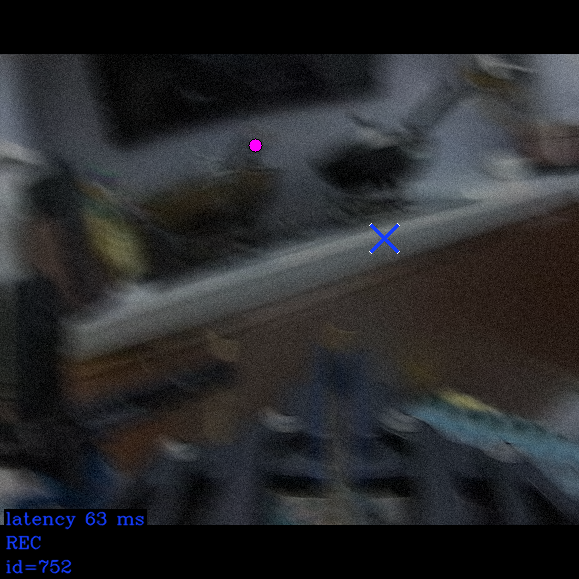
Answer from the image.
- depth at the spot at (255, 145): 43 centimetres
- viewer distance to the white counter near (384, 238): 52 centimetres
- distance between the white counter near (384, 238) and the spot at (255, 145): 25 centimetres
